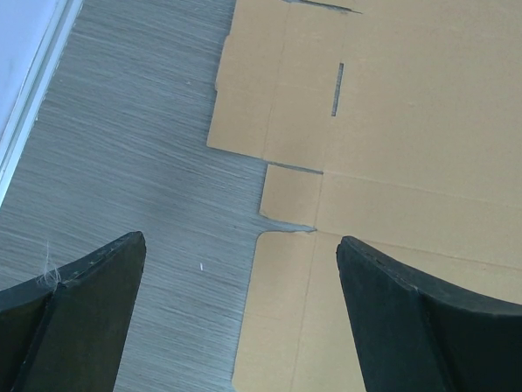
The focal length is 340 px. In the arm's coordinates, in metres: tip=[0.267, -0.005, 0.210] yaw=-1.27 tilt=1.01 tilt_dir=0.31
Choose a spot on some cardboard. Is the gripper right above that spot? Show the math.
Cardboard: pixel (414, 157)
Where the gripper would land: (239, 241)
Error right in the image ~ 0.180 m
Error up in the image ~ 0.089 m
Image right, in the arm's axes = (cos(yaw), sin(yaw)) = (cos(-1.27), sin(-1.27)) = (0.296, -0.955)
Image up, in the arm's axes = (-sin(yaw), cos(yaw)) = (0.955, 0.296)
Move = error right * image right + error up * image up = 0.180 * (0.296, -0.955) + 0.089 * (0.955, 0.296) = (0.138, -0.146) m
Target = tip + move = (0.267, -0.005) + (0.138, -0.146) = (0.405, -0.151) m
Distance to move = sqrt(0.138**2 + (-0.146)**2) = 0.201 m
Lined up (within 0.02 m)? 0.201 >= 0.02, so no
